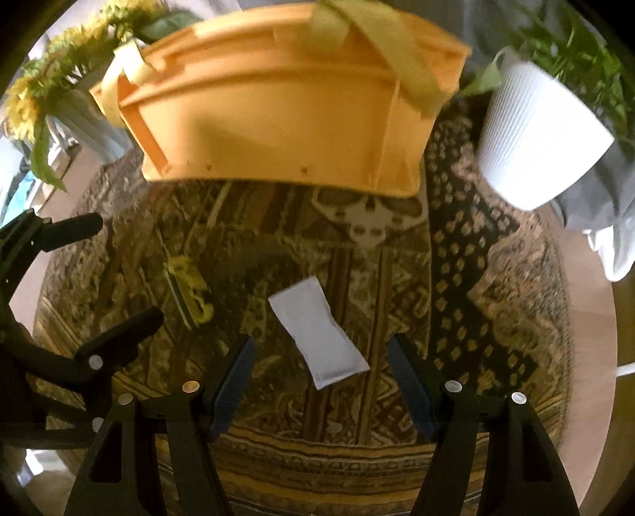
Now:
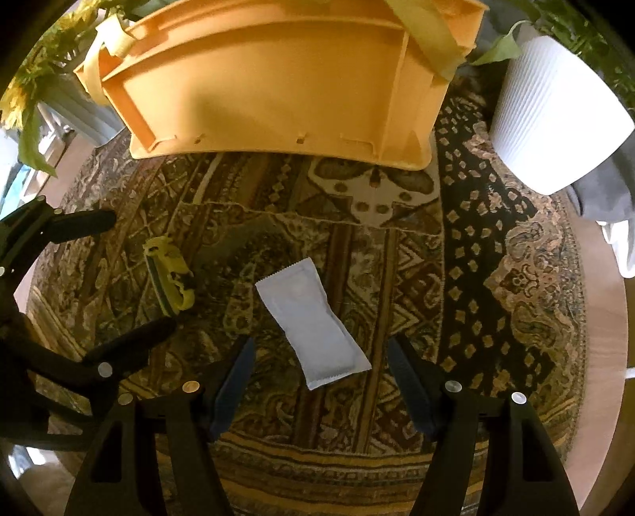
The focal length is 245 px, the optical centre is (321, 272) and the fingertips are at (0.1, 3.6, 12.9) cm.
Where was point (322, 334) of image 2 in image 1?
[326, 341]
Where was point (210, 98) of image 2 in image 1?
[221, 130]
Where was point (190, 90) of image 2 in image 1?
[203, 121]
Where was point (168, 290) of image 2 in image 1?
[189, 305]
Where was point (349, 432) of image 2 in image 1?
[351, 426]
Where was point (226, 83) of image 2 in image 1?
[237, 118]
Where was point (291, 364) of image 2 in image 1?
[300, 367]
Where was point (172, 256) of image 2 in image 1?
[193, 274]
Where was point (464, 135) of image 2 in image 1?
[451, 159]
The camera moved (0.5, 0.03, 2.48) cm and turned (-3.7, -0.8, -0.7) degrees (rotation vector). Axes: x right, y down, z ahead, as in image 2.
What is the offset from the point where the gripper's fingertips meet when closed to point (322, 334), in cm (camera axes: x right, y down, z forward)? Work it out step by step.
Same point in image 1: (326, 341)
Lens distortion: too large to triangulate
Depth ≈ 13.5 cm
Right of the camera = (x − centre x) × depth ÷ focal length = (322 − 321) × 13.5 ÷ 245 = 0.1 cm
Down from the camera = (y − centre y) × depth ÷ focal length = (334 − 272) × 13.5 ÷ 245 = 3.4 cm
From the fingertips = (right, down, depth) − fingertips = (0.1, 3.4, 13.5) − (0.1, 3.6, 12.9) = (0.0, -0.2, 0.6) cm
Would closing now pinch that exact spot? maybe
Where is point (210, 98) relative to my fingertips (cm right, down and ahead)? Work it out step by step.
Same point in image 1: (221, 130)
Lens distortion: too large to triangulate
Depth ≈ 13.3 cm
Right of the camera ≈ -8.2 cm
Down from the camera ≈ -12.9 cm
From the fingertips = (right, down, depth) − fingertips = (-8.2, -12.9, 13.3) − (0.1, 3.6, 12.9) = (-8.3, -16.5, 0.4) cm
Would closing now pinch that exact spot? no
